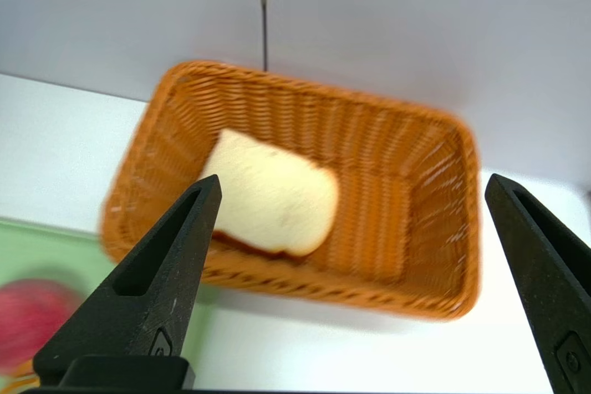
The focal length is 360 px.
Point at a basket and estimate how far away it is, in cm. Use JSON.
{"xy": [393, 264], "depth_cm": 36.0}
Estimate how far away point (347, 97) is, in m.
0.339
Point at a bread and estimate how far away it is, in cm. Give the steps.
Pixel: (280, 190)
Endpoints: (203, 170), (332, 225)
Apparent size = √((332 - 203)² + (225 - 170)²) = 140 px
Physical size ≈ 13.3 cm
Distance = focal length × physical size / apparent size = 360 × 13.3 / 140 = 34.2 cm
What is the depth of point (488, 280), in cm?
37.6
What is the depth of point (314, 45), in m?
0.306
